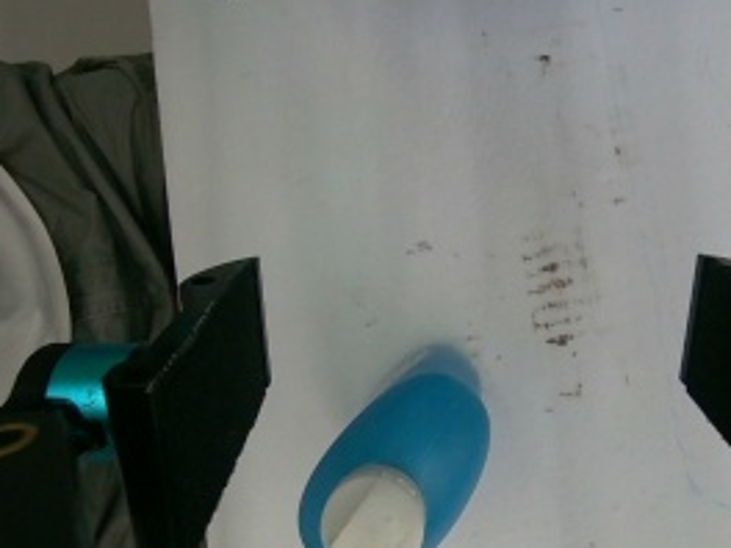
The z-distance from the camera to the spot at (305, 56) is 39.8 cm.
The camera is separated from the spot at (361, 220) by 38.7 cm.
The z-distance from the camera to the spot at (508, 267) is 37.3 cm.
As far as I can tell, the spot at (350, 275) is 38.7 cm from the camera.
From the lens, the spot at (283, 538) is about 38.4 cm away.
Measured in 3D, the distance from the spot at (350, 275) to the spot at (361, 220) is 3.6 cm.
The z-distance from the camera to the spot at (87, 145) is 44.4 cm.
Relative to the camera, the spot at (220, 156) sits at a depth of 40.3 cm.
